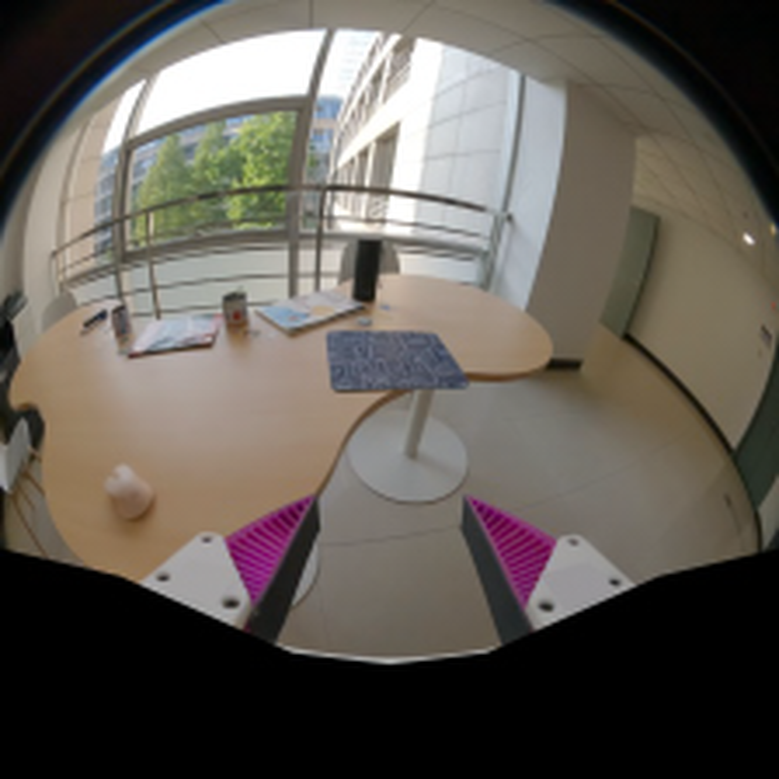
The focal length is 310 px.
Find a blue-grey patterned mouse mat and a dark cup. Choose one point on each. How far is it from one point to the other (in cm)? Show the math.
Blue-grey patterned mouse mat: pixel (394, 359), depth ≈ 70.8 cm
Dark cup: pixel (238, 311), depth ≈ 71.7 cm
Gap in the image plane ≈ 43.5 cm
Depth gap = 71.7 - 70.8 = 0.9 cm
Straight-line distance = sqrt(gap in the image plane^2 + depth gap^2) = sqrt(43.5^2 + 0.9^2) = 43.5 cm
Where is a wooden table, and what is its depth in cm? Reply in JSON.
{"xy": [210, 419], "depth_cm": 47.8}
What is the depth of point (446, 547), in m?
1.08
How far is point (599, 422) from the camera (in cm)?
187.4
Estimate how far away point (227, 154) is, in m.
1.31
